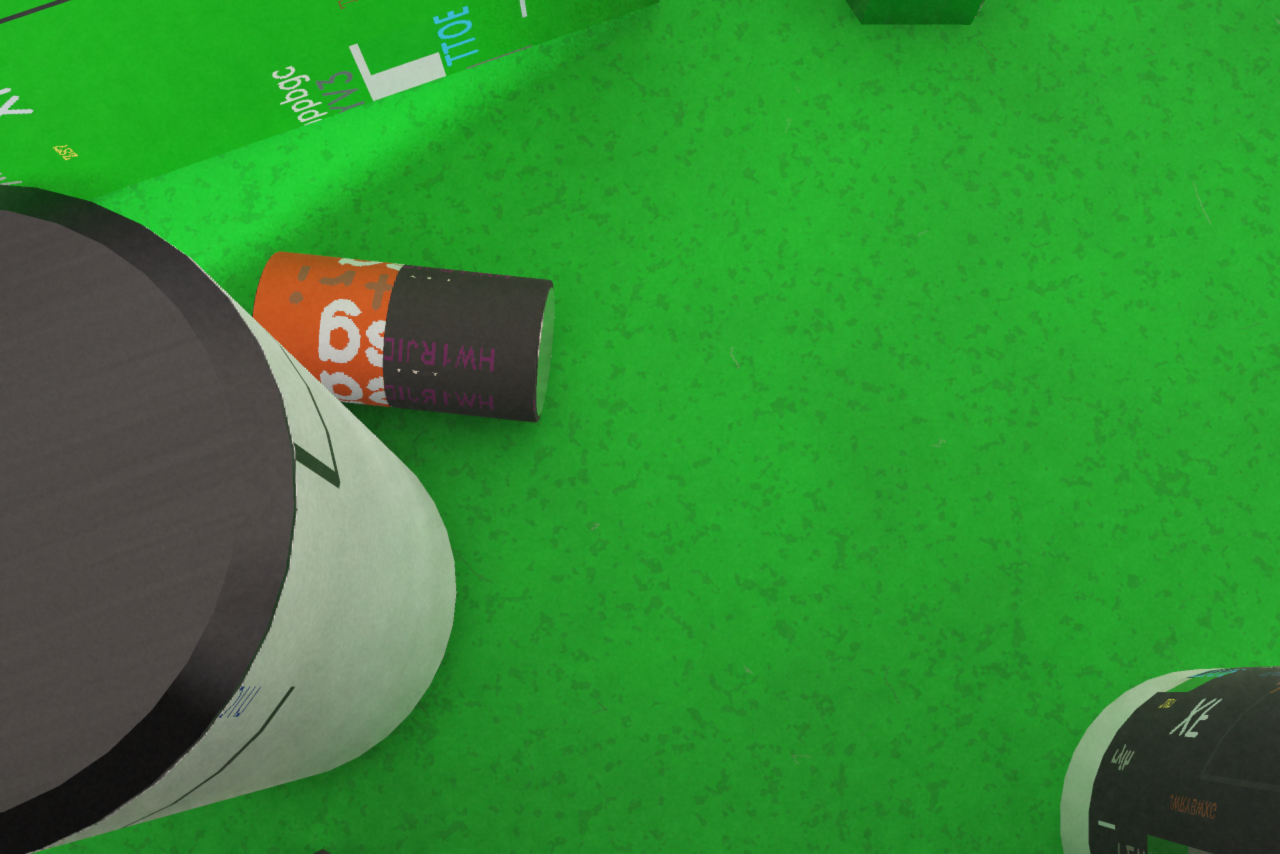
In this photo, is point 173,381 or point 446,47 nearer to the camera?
point 173,381

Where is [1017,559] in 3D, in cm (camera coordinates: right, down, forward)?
(7.0, 2.5, 24.0)

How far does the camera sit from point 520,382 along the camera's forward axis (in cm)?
22.3

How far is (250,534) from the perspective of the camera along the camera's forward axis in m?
0.120

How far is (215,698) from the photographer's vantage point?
0.390ft

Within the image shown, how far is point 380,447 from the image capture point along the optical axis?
195mm

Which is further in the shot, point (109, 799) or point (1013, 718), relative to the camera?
point (1013, 718)

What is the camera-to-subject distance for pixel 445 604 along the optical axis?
0.728ft

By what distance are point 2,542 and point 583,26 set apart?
0.174 metres

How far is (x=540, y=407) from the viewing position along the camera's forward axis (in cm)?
23.6

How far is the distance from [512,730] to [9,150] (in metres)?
0.136

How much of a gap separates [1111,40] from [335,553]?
0.652ft

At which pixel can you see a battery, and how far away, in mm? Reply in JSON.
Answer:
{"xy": [413, 333], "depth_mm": 222}

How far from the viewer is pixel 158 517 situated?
0.119 metres

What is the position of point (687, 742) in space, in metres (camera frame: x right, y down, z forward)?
(0.009, 0.057, 0.234)

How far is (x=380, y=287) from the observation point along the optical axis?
22.4 centimetres

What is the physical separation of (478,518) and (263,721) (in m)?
0.106

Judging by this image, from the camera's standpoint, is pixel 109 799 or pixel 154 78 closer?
pixel 109 799
